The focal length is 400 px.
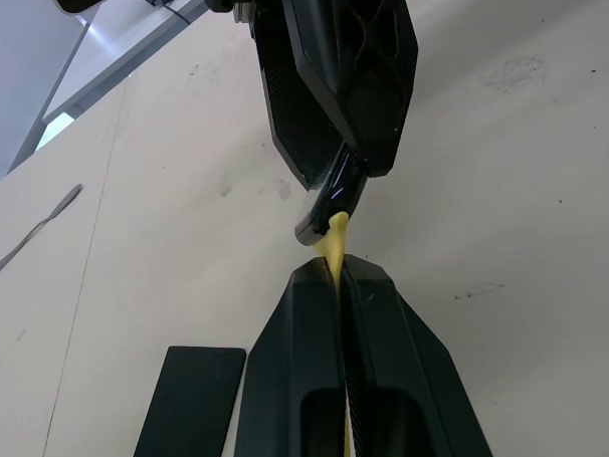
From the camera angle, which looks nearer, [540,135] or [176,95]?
[540,135]

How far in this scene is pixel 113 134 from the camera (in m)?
0.469

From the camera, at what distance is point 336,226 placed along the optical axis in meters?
0.094

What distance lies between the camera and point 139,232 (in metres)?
0.309

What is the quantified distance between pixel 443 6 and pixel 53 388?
0.357 meters

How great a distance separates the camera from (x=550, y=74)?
184 millimetres

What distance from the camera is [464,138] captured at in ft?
0.624

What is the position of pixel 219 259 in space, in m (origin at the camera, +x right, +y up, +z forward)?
(-0.052, -0.019, 0.239)

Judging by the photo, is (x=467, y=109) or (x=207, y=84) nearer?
(x=467, y=109)

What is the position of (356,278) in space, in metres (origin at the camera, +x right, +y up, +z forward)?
(0.010, -0.010, 0.078)

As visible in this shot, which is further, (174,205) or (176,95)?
(176,95)

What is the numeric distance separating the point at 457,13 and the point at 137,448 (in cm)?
30.2

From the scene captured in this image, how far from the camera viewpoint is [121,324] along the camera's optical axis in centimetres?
25.7

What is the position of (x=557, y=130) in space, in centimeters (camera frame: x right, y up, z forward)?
(10.7, 4.2, 16.7)

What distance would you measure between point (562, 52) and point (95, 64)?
3.023 feet

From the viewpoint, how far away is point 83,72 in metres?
0.877

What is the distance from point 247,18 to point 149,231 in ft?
0.673

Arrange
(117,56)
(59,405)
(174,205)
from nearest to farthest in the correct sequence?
(59,405) → (174,205) → (117,56)

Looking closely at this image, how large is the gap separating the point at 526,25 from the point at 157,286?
0.264 metres

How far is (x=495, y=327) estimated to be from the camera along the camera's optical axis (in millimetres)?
138

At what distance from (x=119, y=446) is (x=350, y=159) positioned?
200 millimetres

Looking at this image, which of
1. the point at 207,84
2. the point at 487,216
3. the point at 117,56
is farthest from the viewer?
the point at 117,56

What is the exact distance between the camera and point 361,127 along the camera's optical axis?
88 mm
